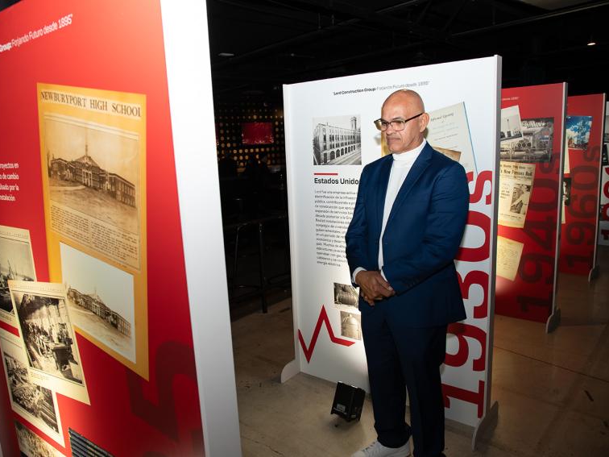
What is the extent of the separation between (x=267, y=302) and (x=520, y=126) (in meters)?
3.09

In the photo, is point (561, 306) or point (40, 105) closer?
point (40, 105)

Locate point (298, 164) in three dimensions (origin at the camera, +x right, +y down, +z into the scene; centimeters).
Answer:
(-4, -42, 305)

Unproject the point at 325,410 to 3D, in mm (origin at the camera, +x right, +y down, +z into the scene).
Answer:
(133, 1174, 2983)

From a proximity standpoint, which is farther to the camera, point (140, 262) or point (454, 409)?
point (454, 409)

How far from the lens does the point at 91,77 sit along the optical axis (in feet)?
3.59

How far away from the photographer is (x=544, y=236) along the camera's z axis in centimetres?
406

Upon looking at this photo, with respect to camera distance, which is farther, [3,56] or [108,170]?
[3,56]

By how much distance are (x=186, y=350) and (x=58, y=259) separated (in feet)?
1.95

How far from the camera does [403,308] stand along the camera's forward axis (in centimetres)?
205

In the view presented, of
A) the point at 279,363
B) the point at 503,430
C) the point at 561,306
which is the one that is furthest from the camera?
the point at 561,306

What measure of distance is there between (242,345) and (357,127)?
2.26m

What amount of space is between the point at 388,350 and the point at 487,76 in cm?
143

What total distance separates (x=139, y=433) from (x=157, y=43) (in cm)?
103

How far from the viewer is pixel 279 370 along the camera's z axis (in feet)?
11.8

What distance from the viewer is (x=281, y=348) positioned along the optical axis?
398 centimetres

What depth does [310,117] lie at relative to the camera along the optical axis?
9.59 ft

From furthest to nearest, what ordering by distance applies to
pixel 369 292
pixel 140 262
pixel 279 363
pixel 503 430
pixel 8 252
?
1. pixel 279 363
2. pixel 503 430
3. pixel 369 292
4. pixel 8 252
5. pixel 140 262

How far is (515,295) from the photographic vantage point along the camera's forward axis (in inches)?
170

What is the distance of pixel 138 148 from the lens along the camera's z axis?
102cm

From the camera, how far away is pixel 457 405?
8.89ft

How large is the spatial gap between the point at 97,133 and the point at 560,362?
142 inches

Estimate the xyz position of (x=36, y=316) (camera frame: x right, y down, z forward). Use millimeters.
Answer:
(-909, 298, 1584)
